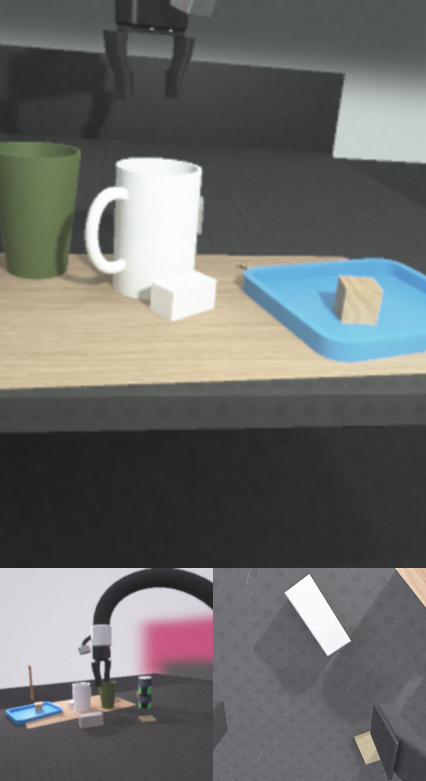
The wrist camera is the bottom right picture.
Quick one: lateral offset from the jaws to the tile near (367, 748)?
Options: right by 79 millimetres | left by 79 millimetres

right by 79 millimetres

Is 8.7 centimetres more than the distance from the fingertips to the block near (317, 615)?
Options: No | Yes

No

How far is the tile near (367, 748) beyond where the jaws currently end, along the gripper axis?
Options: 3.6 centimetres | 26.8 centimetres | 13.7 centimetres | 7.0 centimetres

13.7 centimetres

